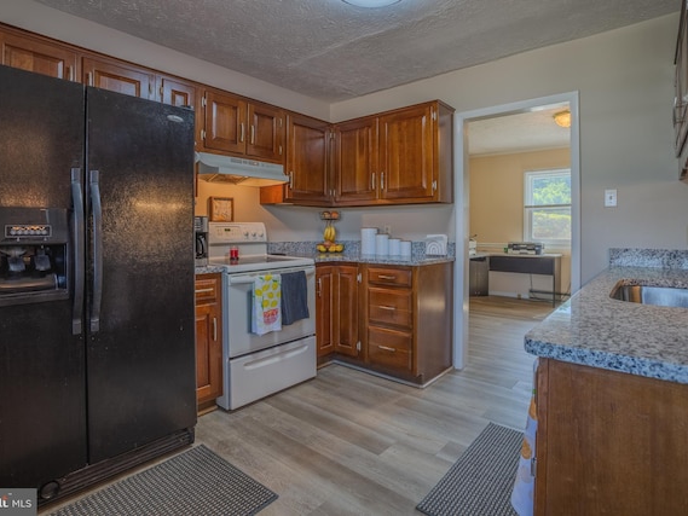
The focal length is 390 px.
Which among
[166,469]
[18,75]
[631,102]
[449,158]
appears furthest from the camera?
[449,158]

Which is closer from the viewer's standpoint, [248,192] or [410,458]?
[410,458]

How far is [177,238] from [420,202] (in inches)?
75.7

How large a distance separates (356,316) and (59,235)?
2.15 metres

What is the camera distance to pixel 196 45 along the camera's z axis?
2.71 metres

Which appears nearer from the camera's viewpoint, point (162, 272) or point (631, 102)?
point (162, 272)

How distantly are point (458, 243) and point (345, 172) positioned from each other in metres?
1.23

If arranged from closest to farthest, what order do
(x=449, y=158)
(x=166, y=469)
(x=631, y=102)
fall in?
(x=166, y=469), (x=631, y=102), (x=449, y=158)

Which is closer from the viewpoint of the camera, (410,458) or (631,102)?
(410,458)

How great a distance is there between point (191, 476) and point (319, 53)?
2.77 metres

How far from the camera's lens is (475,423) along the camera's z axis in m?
2.39

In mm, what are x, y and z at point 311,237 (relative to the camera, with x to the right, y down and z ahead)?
(-328, -207, 3944)

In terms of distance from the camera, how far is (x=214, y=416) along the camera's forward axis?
2.49 meters

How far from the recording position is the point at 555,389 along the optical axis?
0.79 m

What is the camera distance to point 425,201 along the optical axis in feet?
10.4

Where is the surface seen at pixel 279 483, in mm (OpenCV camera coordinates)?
(-298, 1047, 1826)

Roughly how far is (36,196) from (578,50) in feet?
10.7

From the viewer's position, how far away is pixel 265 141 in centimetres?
317

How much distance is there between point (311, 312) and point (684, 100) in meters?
2.41

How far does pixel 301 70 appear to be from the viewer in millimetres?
3172

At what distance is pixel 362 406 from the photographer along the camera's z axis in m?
2.63

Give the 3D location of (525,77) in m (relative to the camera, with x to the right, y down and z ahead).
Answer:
(1.34, -1.33, 2.93)

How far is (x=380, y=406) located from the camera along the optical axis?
8.62 feet
